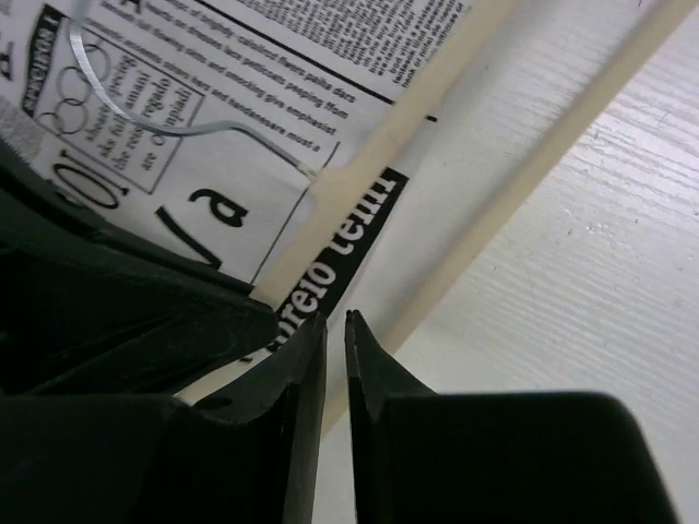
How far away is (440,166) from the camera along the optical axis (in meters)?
0.195

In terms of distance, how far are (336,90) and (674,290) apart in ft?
0.532

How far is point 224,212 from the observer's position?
205 mm

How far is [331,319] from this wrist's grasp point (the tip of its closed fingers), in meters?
0.057

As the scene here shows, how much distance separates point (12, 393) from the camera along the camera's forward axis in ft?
0.374

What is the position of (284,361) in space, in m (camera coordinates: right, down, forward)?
(-0.016, 0.023, 0.103)

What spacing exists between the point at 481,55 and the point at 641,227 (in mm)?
98

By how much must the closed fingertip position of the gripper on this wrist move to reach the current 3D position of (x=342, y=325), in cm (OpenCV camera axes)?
(0.1, 1.0, 5.6)

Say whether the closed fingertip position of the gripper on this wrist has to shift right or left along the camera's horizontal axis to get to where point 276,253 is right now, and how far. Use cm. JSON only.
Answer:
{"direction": "left", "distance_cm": 3.0}

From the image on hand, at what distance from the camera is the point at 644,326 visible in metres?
0.176

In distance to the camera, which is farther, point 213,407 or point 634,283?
point 634,283

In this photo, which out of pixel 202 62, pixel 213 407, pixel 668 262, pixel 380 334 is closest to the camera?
pixel 213 407

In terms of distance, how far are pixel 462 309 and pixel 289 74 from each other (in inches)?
5.16

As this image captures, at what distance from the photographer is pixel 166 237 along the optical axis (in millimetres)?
212

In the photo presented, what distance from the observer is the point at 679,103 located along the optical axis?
0.543 feet

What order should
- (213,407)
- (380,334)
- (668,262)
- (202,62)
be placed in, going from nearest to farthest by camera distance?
(213,407) < (380,334) < (668,262) < (202,62)

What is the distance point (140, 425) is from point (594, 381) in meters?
0.193

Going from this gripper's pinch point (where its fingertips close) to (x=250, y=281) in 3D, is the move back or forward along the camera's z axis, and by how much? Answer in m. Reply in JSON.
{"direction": "forward", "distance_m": 0.057}

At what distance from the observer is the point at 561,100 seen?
17.8 centimetres

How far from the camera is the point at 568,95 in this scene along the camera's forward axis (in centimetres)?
17.7

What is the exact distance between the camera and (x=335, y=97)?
0.617 ft

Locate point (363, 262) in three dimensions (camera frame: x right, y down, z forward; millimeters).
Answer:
(5, -1, 202)

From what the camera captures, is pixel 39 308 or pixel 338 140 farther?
pixel 338 140

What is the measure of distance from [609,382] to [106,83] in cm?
27.3

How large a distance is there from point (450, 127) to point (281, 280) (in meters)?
0.101

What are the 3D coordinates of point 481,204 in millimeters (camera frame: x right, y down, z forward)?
(57, -27, 191)

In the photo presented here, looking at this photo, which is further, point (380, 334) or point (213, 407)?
point (380, 334)
